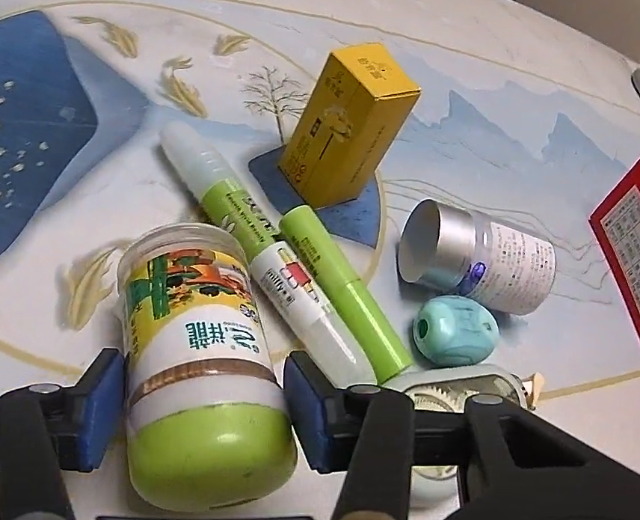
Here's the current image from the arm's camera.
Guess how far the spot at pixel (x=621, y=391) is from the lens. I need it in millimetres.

286 mm or so.

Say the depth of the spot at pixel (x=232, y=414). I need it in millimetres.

124 mm or so.

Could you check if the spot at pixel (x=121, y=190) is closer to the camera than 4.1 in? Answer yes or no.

no

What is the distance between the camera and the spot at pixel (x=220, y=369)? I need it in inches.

5 in, roughly.

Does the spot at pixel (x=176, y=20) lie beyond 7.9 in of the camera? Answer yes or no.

yes

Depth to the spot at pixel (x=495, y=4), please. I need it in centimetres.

Looks like 58 cm.

